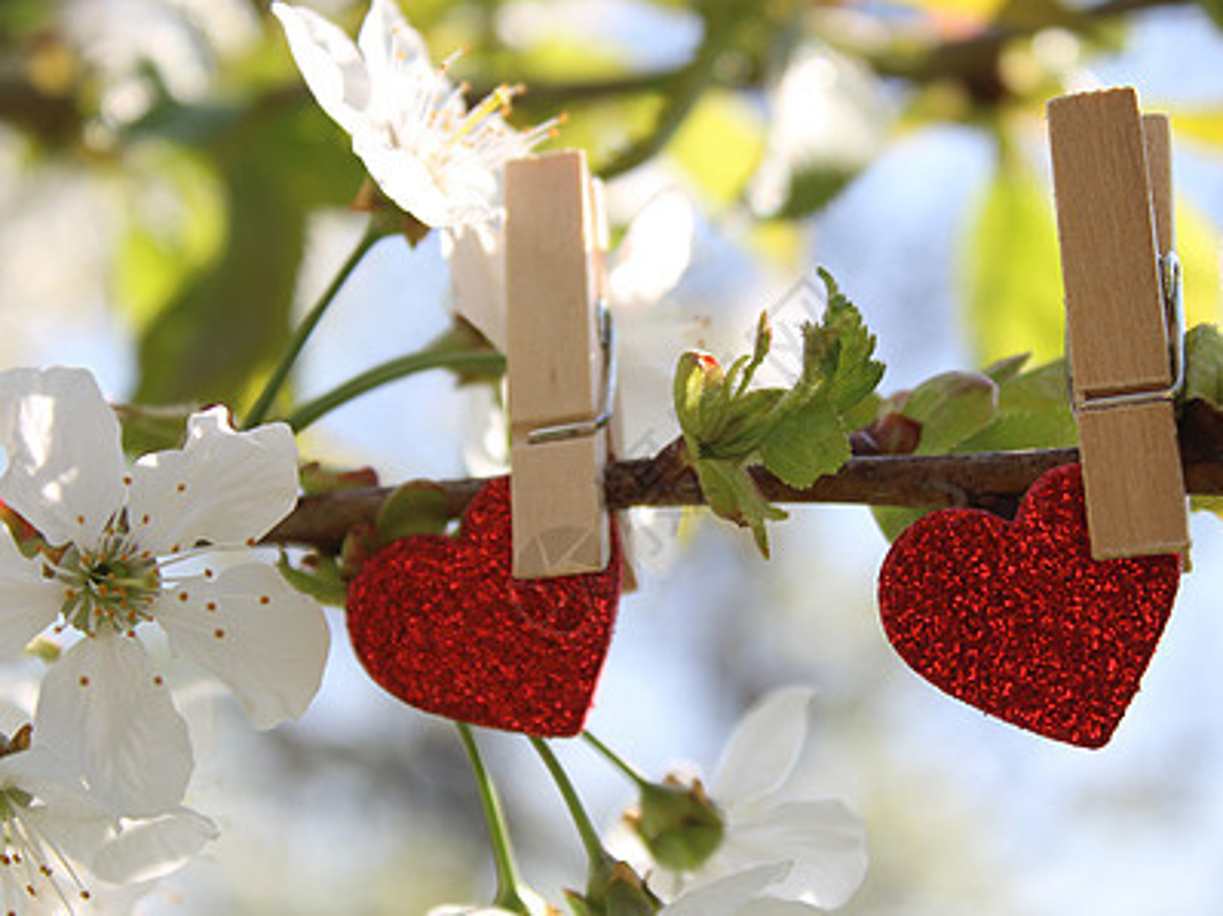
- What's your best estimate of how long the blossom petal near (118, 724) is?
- 1.5 cm
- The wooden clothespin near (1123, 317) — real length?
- 3.2 cm
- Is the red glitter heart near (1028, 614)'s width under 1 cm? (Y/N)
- N
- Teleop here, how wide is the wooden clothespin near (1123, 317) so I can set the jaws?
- 0.8 cm
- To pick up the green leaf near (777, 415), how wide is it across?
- 1.3 cm
